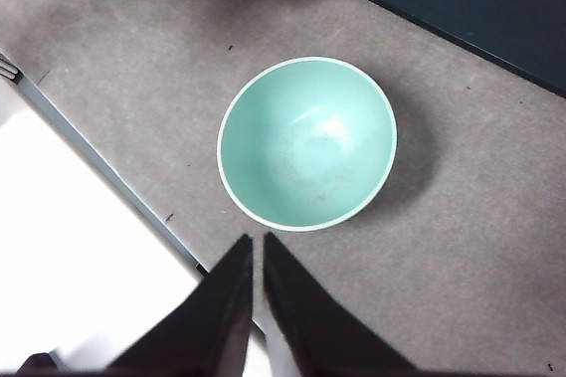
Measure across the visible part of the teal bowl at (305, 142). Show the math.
True span ≈ 11.8 cm
Opposite edges: (217, 143), (396, 143)
Apparent span = 396 - 217 = 179 px
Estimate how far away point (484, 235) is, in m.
0.289
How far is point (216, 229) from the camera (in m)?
0.354
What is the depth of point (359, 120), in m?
0.323
